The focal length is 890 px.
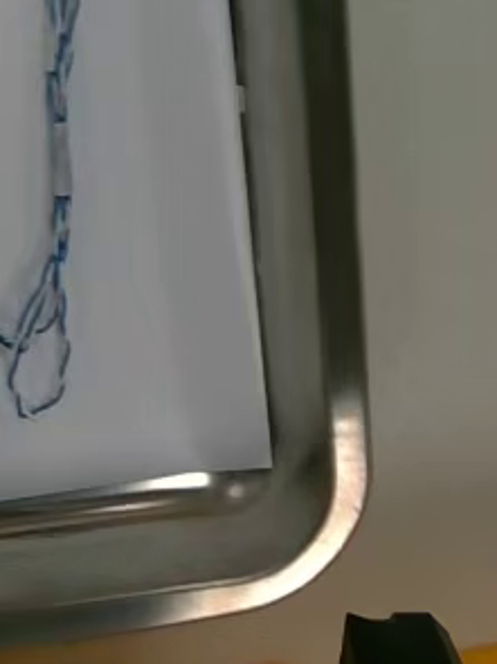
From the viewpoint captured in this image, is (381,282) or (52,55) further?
(381,282)

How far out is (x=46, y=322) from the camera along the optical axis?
248 millimetres

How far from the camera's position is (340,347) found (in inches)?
9.33

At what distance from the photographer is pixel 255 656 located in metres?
0.30

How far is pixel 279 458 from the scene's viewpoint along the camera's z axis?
26.7 cm

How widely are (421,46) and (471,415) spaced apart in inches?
4.51

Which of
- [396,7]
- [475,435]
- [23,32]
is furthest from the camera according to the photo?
[475,435]

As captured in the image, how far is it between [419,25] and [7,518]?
0.602 ft

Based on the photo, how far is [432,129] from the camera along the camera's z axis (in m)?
0.26

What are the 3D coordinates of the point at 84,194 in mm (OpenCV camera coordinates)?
(-45, -38, 239)

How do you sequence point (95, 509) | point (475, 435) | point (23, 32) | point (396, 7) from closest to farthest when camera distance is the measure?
point (23, 32)
point (396, 7)
point (95, 509)
point (475, 435)

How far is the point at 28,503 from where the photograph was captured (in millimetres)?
264

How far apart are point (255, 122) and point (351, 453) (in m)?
0.09

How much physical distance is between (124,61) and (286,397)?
104 millimetres

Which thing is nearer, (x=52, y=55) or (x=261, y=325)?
(x=52, y=55)

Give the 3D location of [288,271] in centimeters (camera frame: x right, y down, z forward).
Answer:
(1.1, -1.7, 24.6)

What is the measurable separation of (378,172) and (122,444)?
109 mm

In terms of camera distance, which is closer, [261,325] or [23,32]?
[23,32]

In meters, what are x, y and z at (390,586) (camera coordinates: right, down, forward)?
(0.044, 0.080, 0.304)

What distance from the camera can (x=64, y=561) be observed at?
0.26 meters

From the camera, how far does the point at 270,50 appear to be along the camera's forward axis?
0.744 ft

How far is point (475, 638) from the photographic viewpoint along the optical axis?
0.32m

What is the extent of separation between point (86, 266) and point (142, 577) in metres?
0.09
